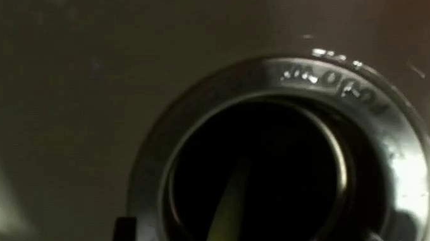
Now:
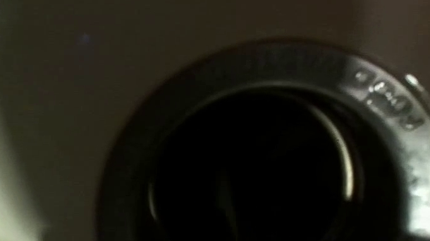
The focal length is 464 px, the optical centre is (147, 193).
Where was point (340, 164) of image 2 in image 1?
[327, 152]
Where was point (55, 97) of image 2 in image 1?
[84, 132]
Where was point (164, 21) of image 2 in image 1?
[162, 58]
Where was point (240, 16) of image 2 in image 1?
[223, 45]
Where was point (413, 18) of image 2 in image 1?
[364, 25]
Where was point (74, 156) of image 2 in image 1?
[105, 177]
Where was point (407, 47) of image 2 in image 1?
[364, 48]
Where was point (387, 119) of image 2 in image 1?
[359, 109]
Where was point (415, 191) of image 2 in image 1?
[393, 164]
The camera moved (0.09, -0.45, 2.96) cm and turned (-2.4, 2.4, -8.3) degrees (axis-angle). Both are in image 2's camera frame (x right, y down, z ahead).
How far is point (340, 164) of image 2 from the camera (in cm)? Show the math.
Match in image 1: (327, 152)
Lens distortion: small
Corrected for the turn = (327, 152) rotated by (2.4, -2.4, 8.3) degrees = (311, 158)
Disparity in x = 311 - 340 = -29 px
Pixels from centre = 311 - 147 = 164 px
Depth = (focal length * move right - pixels from centre * move ahead) / disparity = (464 * 0.09 - 164 * 2.96) / (-29) = (41.76 - 485.44) / (-29) = -443.68 / (-29) = 15.3 cm
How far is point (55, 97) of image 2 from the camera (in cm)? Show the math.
Match in image 1: (84, 132)
Lens distortion: small
Corrected for the turn = (84, 132) rotated by (2.4, -2.4, 8.3) degrees = (75, 102)
Disparity in x = 75 - 55 = 20 px
Pixels from centre = 75 - 147 = -72 px
Depth = (focal length * move right - pixels from centre * move ahead) / disparity = (464 * 0.09 - (-72) * 2.96) / 20 = (41.76 - (-213.12)) / 20 = 254.88 / 20 = 12.7 cm
